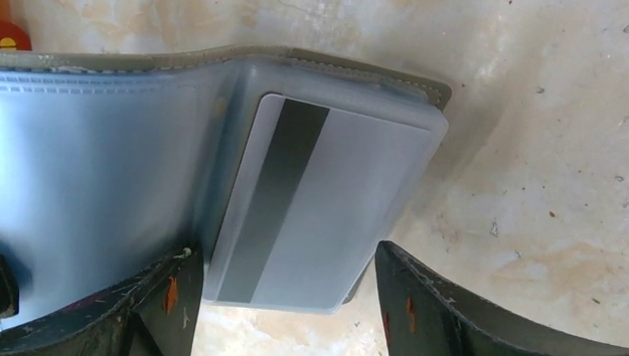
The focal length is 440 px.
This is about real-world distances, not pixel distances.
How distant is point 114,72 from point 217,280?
0.074 meters

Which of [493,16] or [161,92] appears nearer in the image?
[161,92]

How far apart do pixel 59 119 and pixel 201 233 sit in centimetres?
5.4

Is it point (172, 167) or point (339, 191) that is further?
point (339, 191)

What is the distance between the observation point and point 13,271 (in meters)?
0.091

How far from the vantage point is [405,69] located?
0.156 meters

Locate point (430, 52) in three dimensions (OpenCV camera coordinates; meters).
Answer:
(0.039, -0.043, 0.151)

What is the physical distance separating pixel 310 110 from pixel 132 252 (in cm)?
5.6

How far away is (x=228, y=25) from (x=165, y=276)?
0.115 meters

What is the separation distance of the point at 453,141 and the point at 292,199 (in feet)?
0.221

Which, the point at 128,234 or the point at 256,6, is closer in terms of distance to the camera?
the point at 128,234

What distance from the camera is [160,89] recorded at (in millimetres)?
89

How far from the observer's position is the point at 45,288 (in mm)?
94

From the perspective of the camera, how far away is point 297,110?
0.343ft

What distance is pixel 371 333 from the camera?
0.193 metres

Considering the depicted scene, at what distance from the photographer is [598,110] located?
134 millimetres

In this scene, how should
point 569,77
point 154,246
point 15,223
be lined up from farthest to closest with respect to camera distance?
point 569,77, point 154,246, point 15,223

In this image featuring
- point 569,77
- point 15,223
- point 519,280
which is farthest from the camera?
point 519,280

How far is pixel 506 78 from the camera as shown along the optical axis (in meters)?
0.143

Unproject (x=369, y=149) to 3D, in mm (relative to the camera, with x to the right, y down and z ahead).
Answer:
(14, -7, 115)

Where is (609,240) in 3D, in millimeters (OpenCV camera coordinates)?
(95, 20, 142)

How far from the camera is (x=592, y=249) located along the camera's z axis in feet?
0.476

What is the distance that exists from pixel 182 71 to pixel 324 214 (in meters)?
0.057
